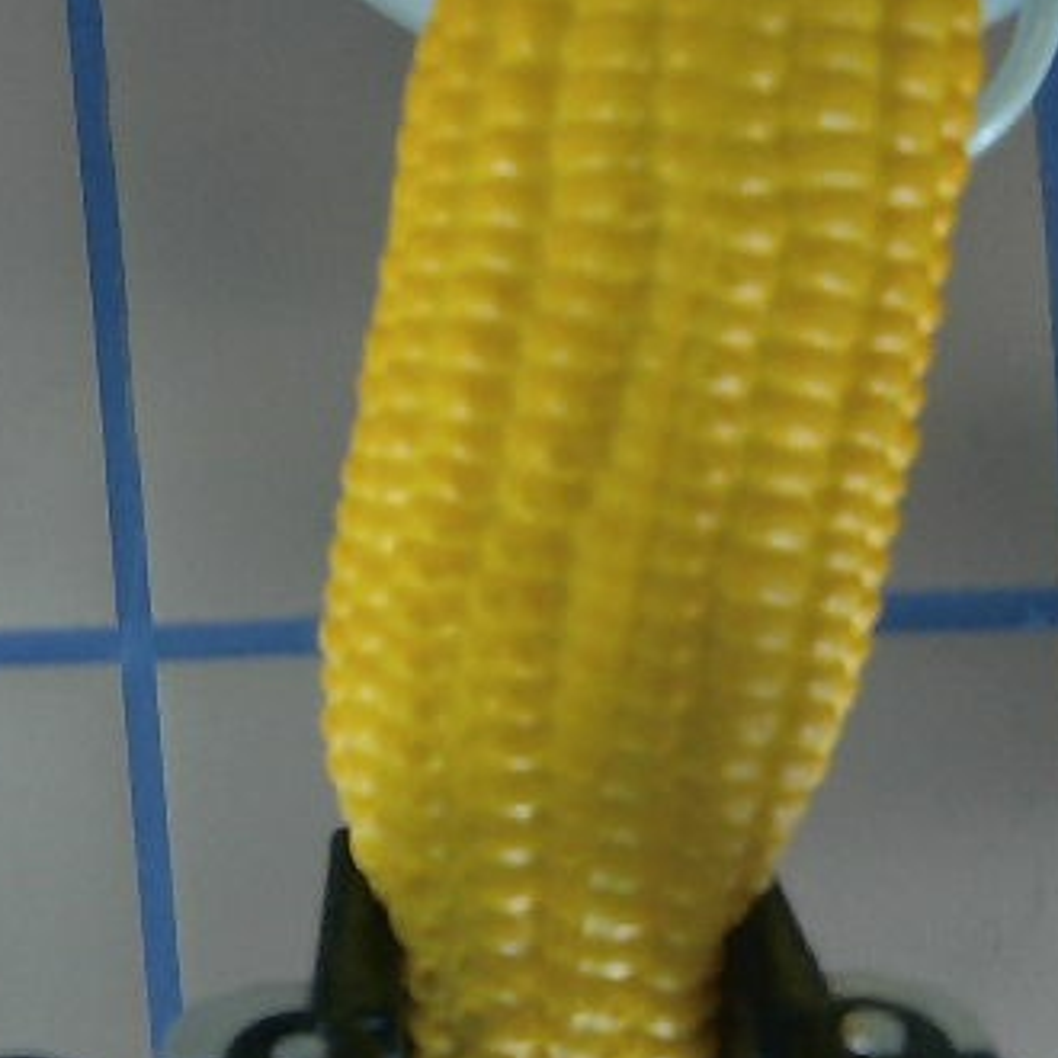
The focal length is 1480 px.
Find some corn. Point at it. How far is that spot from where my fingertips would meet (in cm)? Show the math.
Where the fingertips would meet: at (537, 919), depth ≈ 16.0 cm
Corn: at (694, 84), depth ≈ 11.7 cm
Forward = object depth - fingertip depth = 11.7 - 16.0 = -4.3 cm
Right of the fingertips ≈ 0.9 cm
Down from the fingertips ≈ -8.2 cm
Distance = √(forward² + right² + down²) = √((-4.3)² + 0.9² + (-8.2)²) = 9.3 cm
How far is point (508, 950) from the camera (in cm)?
12.0
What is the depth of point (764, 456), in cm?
11.8
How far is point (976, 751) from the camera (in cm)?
34.6
